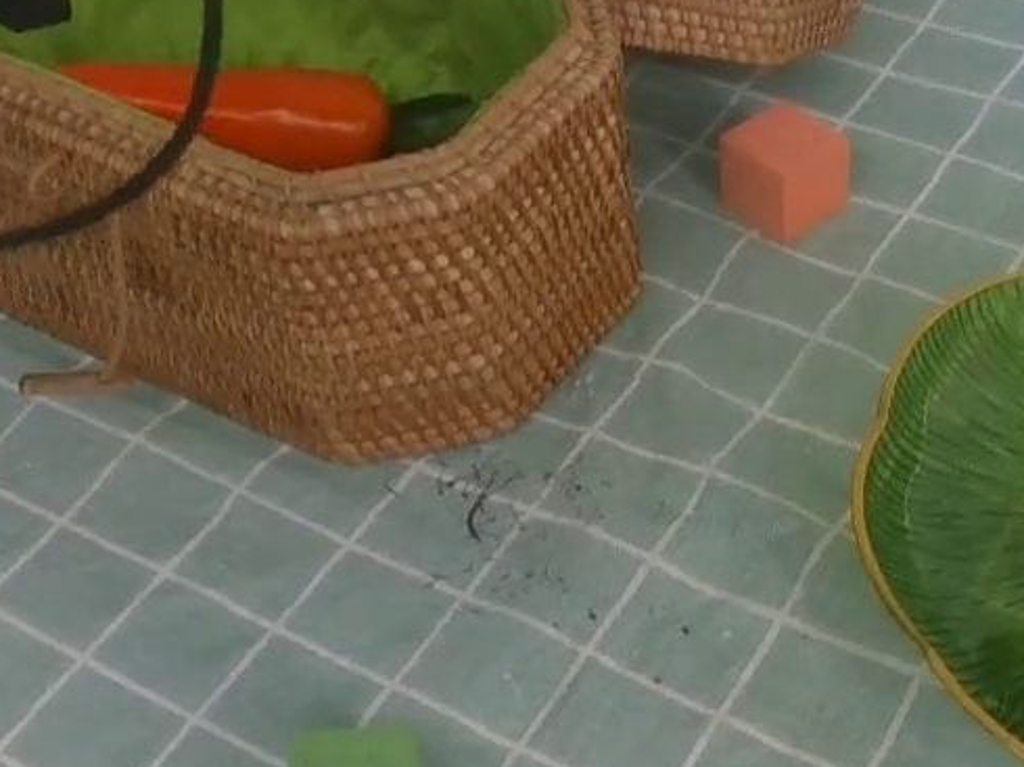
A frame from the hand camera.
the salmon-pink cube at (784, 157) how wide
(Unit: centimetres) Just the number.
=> 5.0
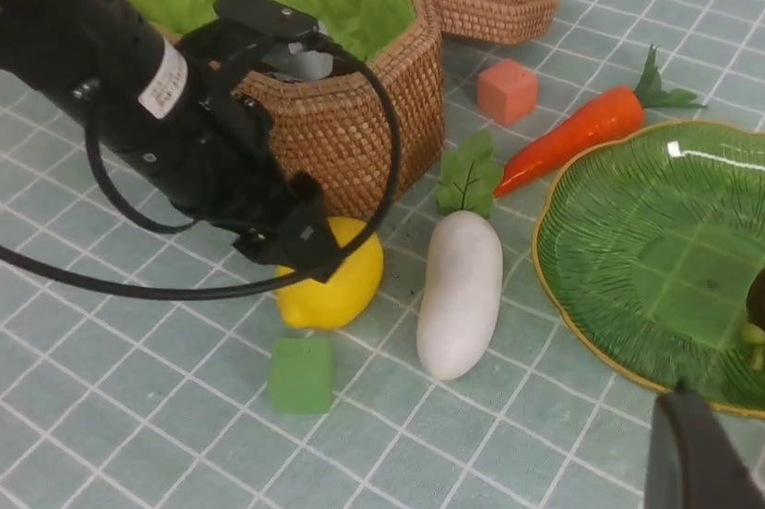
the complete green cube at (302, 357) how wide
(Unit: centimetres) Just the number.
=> 3.9
